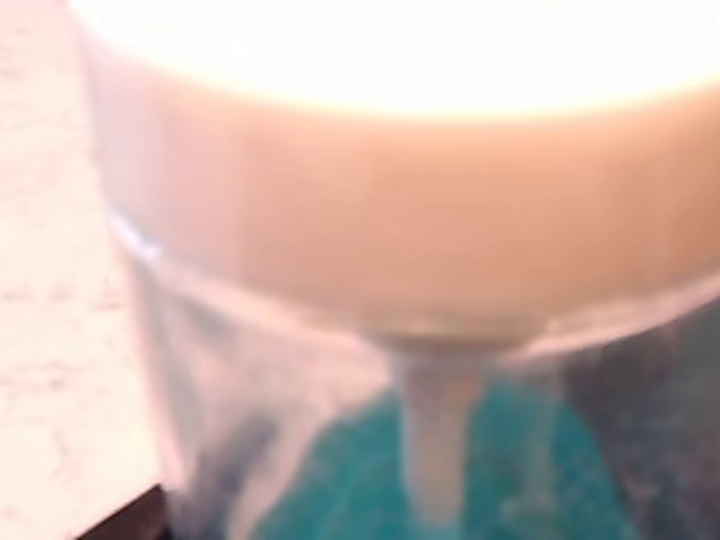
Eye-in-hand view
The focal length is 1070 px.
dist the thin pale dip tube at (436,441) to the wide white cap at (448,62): 2.8 cm
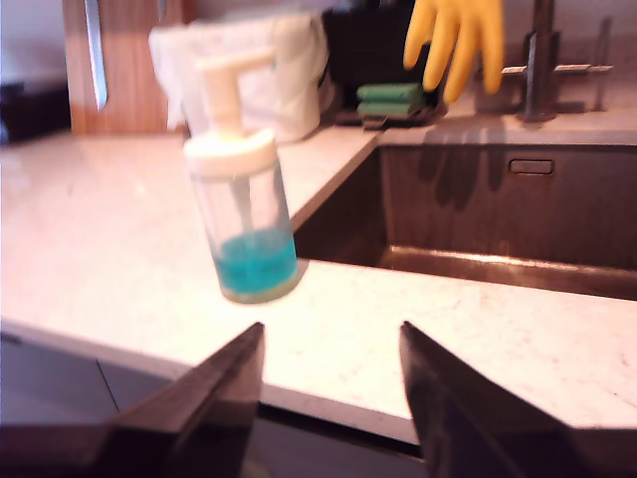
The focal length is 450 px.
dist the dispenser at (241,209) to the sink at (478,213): 51.3 cm
